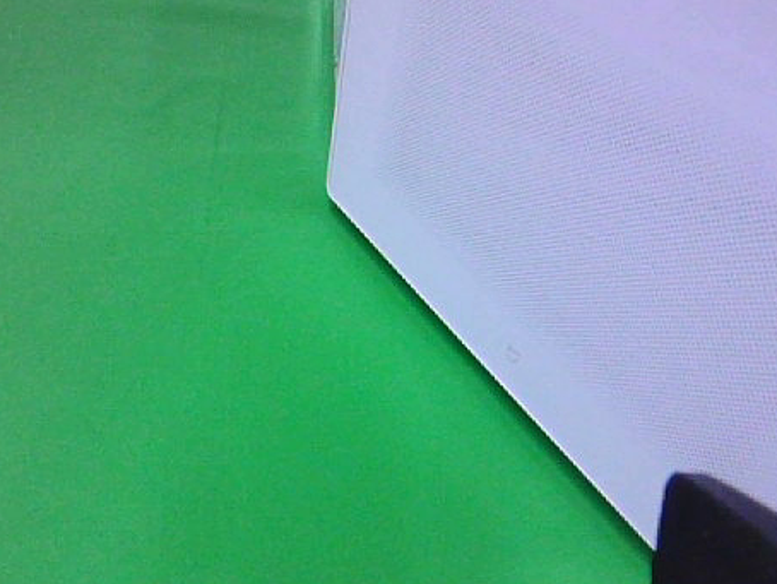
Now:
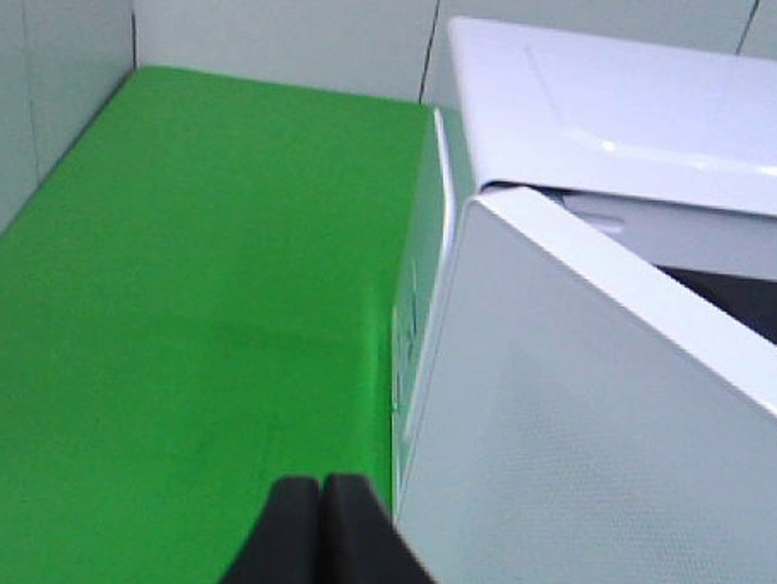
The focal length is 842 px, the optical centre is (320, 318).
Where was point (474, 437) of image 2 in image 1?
[394, 19]
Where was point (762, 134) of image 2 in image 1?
out of view
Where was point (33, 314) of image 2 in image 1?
out of view
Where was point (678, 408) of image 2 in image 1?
out of view
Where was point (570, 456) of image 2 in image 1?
[469, 3]
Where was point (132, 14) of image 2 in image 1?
out of view
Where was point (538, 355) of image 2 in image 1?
out of view
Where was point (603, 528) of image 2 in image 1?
[494, 60]
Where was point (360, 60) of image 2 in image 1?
out of view
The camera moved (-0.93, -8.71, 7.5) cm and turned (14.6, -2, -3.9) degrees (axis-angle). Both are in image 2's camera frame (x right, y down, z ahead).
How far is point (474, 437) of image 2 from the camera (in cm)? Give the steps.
Same point in image 1: (394, 19)
Lens distortion: small
With the camera's turn undone = (394, 19) rotated by (-14.6, 2, 3.9) degrees = (431, 251)
Shift in y = 251 - 437 = -186 px
Pixels from centre = 251 - 318 = -67 px
Depth = (focal length * move down - pixels from centre * move ahead) / shift = (842 * (-8.71) - (-67) * 7.5) / (-186) = (-7333.82 - (-502.5)) / (-186) = -6831.32 / (-186) = 36.7 cm
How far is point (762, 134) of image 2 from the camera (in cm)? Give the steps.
Same point in image 1: out of view, so can't triangulate
Depth by eye ≈ 41.8 cm
